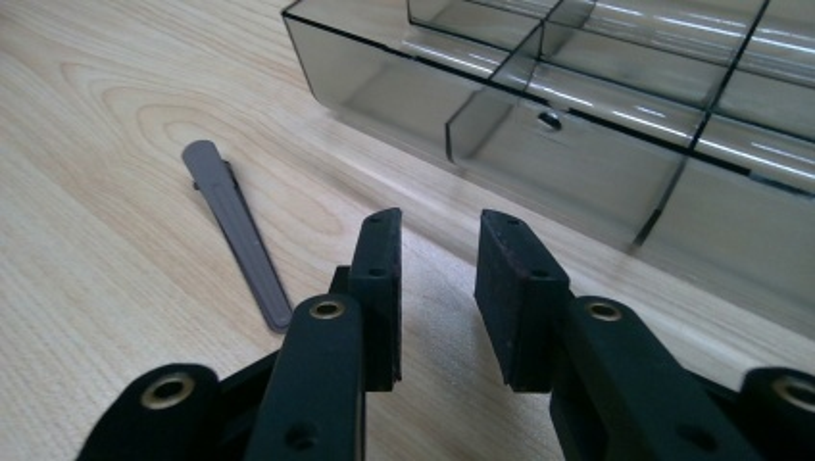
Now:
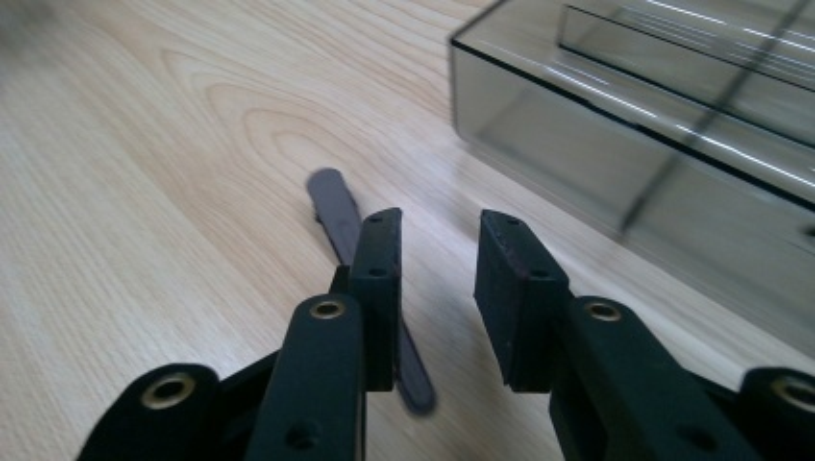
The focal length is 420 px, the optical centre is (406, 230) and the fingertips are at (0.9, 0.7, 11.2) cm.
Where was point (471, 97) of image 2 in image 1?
[325, 66]
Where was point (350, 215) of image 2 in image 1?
[223, 178]
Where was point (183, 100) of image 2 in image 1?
[80, 105]
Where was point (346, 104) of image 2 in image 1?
[231, 92]
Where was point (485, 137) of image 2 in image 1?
[352, 105]
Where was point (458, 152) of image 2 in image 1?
[328, 121]
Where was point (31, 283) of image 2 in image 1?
out of view
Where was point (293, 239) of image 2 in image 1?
[177, 208]
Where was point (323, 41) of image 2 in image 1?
[213, 41]
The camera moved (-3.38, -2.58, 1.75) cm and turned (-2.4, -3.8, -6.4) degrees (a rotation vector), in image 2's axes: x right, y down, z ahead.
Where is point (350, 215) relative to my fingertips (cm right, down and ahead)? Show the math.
In image 1: (223, 178)
Lens distortion: small
Without the rotation = (223, 178) rotated by (2.4, 3.8, 6.4) degrees = (262, 143)
Parallax in x = 262 - 350 = -88 px
Pixels from centre = 262 - 406 = -144 px
Depth = (focal length * move right - pixels from centre * move ahead) / parallax = (420 * (-3.38) - (-144) * 1.75) / (-88) = (-1419.6 - (-252)) / (-88) = -1167.6 / (-88) = 13.3 cm
Right of the camera = (x - centre x) * depth / focal length = (350 - 406) * 13.3 / 420 = -1.8 cm
Down from the camera = (y - centre y) * depth / focal length = (215 - 230) * 13.3 / 420 = -0.5 cm
Offset = (right, down, depth) - fingertips = (-1.8, -0.5, 13.3) - (0.9, 0.7, 11.2) = (-2.7, -1.2, 2.1) cm
Between the fingers? no
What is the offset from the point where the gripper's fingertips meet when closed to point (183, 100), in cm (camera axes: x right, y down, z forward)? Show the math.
In image 1: (80, 105)
Lens distortion: small
Without the rotation = (80, 105) rotated by (2.4, 3.8, 6.4) degrees = (134, 59)
Parallax in x = 134 - 183 = -49 px
Pixels from centre = 134 - 406 = -272 px
Depth = (focal length * move right - pixels from centre * move ahead) / parallax = (420 * (-3.38) - (-272) * 1.75) / (-49) = (-1419.6 - (-476)) / (-49) = -943.6 / (-49) = 19.3 cm
Right of the camera: about -10.4 cm
Down from the camera: about -6.0 cm
Offset = (right, down, depth) - fingertips = (-10.4, -6.0, 19.3) - (0.9, 0.7, 11.2) = (-11.3, -6.7, 8.1) cm
Between the fingers? no
